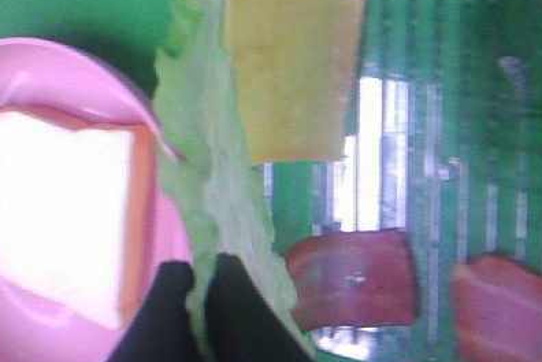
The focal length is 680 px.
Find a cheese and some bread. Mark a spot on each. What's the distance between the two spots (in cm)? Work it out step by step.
Cheese: at (290, 25), depth ≈ 27.7 cm
Bread: at (51, 188), depth ≈ 36.6 cm
Offset across the image ≈ 13.6 cm
Depth offset = 36.6 - 27.7 = 8.9 cm
Straight-line distance = √(offset across the image² + depth offset²) = √(13.6² + 8.9²) = 16.3 cm
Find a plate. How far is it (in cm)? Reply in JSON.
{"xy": [26, 343], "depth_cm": 41.2}
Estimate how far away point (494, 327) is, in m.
0.281
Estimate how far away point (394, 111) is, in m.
0.303
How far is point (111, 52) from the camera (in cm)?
37.7
